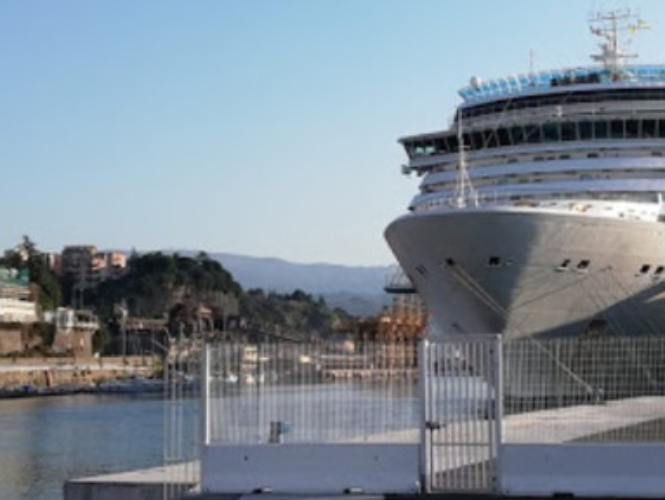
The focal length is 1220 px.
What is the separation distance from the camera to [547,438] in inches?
625

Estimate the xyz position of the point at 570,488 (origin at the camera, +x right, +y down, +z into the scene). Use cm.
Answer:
(281, 281, 1440)

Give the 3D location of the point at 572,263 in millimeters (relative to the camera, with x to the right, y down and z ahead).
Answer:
(6696, 364, 33993)

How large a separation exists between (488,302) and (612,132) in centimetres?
1056

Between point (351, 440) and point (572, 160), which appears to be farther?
point (572, 160)

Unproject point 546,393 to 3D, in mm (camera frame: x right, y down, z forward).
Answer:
(3102, 2079, 17709)

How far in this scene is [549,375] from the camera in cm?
1672

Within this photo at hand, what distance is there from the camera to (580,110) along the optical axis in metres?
42.0

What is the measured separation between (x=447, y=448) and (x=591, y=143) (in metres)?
28.7

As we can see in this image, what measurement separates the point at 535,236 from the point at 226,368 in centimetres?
1977

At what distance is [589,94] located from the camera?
43773 millimetres

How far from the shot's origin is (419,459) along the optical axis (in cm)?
1452

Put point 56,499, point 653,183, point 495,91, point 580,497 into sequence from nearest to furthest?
1. point 580,497
2. point 56,499
3. point 653,183
4. point 495,91

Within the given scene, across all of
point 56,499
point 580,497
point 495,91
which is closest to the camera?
point 580,497

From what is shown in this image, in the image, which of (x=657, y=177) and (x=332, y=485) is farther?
(x=657, y=177)

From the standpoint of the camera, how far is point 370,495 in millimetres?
14482

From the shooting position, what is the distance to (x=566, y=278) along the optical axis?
34.3 metres

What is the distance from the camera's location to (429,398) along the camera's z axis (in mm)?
14377

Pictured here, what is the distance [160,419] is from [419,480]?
214ft

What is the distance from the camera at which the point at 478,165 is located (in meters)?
43.9

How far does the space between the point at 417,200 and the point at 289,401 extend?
30412 millimetres

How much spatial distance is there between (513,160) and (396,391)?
95.7 feet

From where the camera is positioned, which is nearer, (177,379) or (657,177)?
(177,379)
